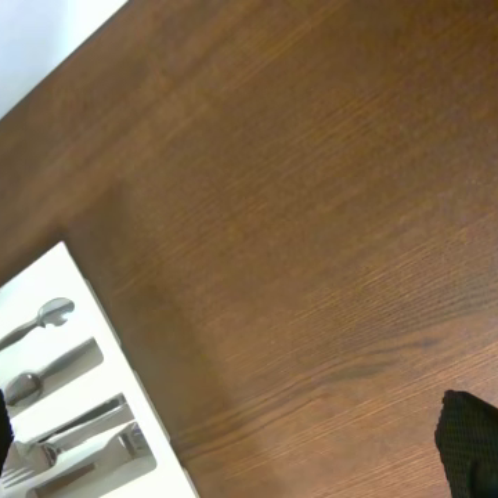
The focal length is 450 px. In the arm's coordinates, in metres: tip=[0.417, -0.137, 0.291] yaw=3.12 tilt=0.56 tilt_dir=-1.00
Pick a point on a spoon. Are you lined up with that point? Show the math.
Spoon: pixel (54, 311)
Going straight down, the gripper lands at: (336, 299)
Gap right in the image ~ -0.283 m
Gap up in the image ~ -0.023 m
Image right, in the arm's axes = (cos(yaw), sin(yaw)) = (cos(3.12), sin(3.12)) = (-1.000, 0.022)
Image up, in the arm's axes = (-sin(yaw), cos(yaw)) = (-0.022, -1.000)
Move = gap right * image right + gap up * image up = -0.283 * (-1.000, 0.022) + (-0.023) * (-0.022, -1.000) = (0.284, 0.017) m
Target = tip + move = (0.417, -0.137) + (0.284, 0.017) = (0.701, -0.120) m
Distance to move = sqrt(0.284**2 + 0.017**2) = 0.285 m
Lined up (within 0.02 m)? 0.285 >= 0.02, so no
